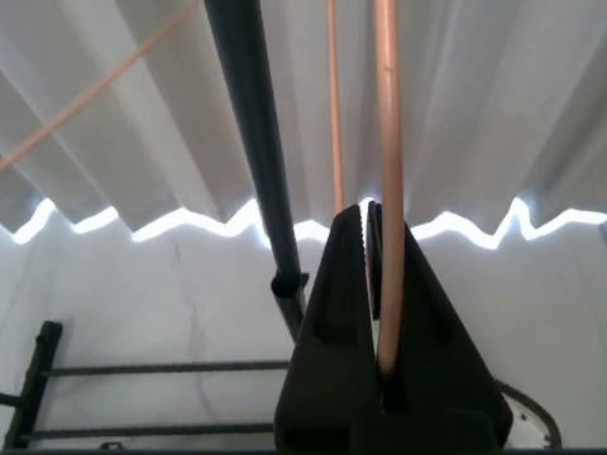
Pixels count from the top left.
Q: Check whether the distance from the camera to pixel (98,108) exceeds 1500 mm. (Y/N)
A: N
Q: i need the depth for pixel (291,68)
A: 731 mm
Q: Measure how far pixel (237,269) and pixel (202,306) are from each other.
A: 136 mm
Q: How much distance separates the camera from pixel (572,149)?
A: 871 mm
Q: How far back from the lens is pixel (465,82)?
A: 725 mm
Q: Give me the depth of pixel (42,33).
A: 711 mm
